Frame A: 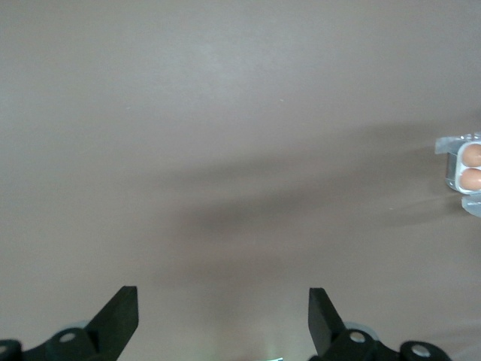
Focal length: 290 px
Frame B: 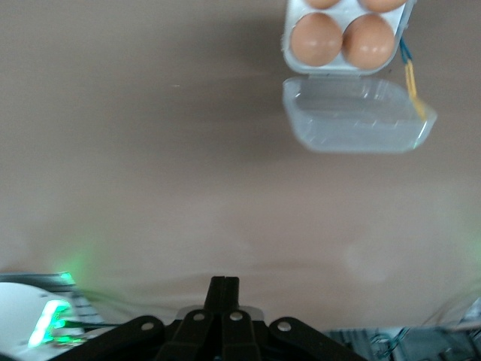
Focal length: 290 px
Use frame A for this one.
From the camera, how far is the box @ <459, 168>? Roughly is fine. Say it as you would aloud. twenty-one inches
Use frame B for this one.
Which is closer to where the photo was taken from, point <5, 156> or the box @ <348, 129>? the box @ <348, 129>
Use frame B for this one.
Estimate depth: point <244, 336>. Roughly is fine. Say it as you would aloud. four inches
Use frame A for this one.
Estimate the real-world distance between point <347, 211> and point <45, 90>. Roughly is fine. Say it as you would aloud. twenty-four inches
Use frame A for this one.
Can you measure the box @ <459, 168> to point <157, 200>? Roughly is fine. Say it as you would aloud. twenty-three inches
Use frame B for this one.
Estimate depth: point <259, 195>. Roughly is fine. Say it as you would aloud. sixteen inches
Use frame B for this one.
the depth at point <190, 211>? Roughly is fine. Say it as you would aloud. seventeen inches
